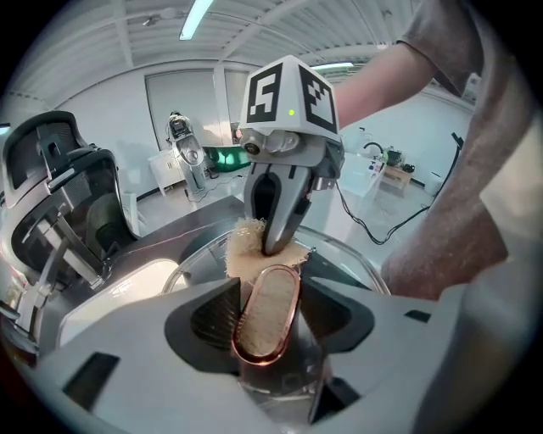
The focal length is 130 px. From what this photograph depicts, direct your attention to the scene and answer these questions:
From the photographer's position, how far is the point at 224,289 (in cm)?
7.1

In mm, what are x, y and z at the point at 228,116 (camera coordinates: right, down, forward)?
(-1083, -2611, 2734)

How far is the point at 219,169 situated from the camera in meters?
2.74

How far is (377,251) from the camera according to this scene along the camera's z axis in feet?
3.46

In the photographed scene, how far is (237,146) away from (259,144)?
293.2cm

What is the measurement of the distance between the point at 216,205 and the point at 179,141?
175.8 cm

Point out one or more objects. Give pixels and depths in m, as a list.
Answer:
- scrubber (248,253): 0.122 m
- lid (361,264): 0.164 m

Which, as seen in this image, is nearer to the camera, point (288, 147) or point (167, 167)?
point (288, 147)

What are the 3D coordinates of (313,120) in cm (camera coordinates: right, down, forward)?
(3.2, -7.1, 7.8)

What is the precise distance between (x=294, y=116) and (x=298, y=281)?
129 millimetres

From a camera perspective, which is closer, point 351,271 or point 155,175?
point 351,271

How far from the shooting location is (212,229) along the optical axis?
0.25 meters

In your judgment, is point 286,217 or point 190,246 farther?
point 190,246

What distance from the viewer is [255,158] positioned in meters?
0.14

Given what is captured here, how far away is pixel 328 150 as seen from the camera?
98mm

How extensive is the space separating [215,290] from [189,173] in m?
2.27

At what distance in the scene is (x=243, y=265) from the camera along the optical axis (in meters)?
0.12

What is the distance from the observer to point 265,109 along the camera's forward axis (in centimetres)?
9.0
